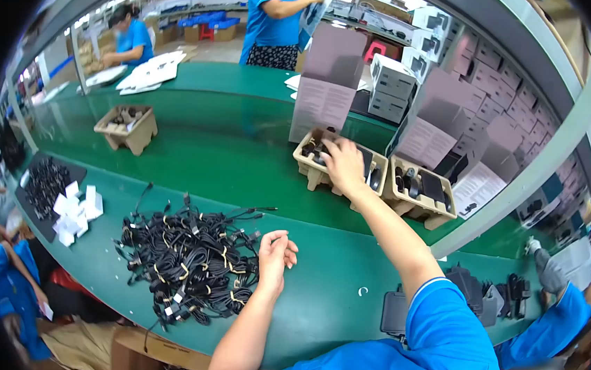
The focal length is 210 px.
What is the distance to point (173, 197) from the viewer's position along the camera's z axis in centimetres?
48.5

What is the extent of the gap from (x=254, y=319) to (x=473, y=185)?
2.334ft

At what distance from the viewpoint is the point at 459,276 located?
42.5 centimetres

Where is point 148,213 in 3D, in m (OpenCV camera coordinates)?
(-0.360, 0.063, 0.430)

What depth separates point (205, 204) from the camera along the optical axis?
0.48 m

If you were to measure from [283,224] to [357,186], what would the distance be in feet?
0.63

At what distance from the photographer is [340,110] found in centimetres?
55.6

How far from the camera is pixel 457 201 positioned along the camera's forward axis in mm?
604

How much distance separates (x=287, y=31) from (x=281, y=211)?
3.193 ft

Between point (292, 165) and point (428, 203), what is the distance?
1.288 ft

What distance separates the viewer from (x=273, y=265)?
1.152ft

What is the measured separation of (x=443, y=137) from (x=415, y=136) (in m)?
0.09

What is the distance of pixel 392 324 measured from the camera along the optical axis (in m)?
0.37

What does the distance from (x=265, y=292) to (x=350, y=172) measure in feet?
0.92

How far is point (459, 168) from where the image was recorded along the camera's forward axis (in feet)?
1.87

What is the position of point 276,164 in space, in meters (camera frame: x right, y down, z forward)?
(-0.053, -0.058, 0.599)

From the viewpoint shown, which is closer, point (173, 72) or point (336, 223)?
point (336, 223)

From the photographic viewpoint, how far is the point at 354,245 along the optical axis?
1.524 ft

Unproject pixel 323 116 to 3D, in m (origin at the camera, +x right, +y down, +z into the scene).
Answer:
(0.080, -0.197, 0.592)
